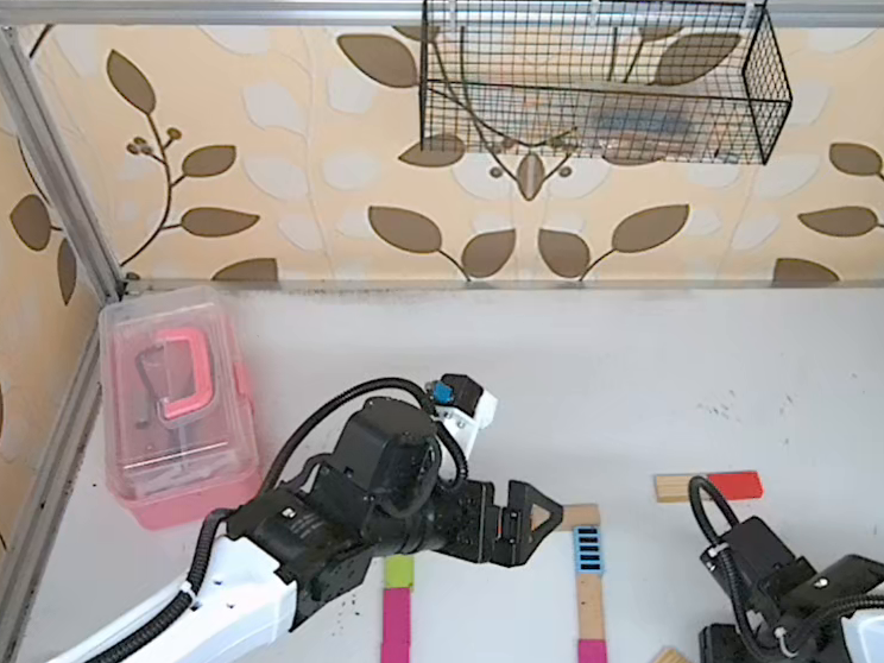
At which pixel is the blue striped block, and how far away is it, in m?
(591, 548), 0.956 m
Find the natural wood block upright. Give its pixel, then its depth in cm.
(589, 587), 93.5 cm
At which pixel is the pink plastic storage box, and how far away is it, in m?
(181, 434), 0.969 m
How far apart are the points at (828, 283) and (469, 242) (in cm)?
52.3
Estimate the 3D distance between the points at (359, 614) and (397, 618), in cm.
4.3
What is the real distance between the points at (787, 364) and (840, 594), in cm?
54.8
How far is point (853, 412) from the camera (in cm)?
110.1
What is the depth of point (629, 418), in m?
1.09
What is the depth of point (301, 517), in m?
0.59
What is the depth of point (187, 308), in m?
1.08
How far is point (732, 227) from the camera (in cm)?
118.9
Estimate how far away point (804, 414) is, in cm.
109.1
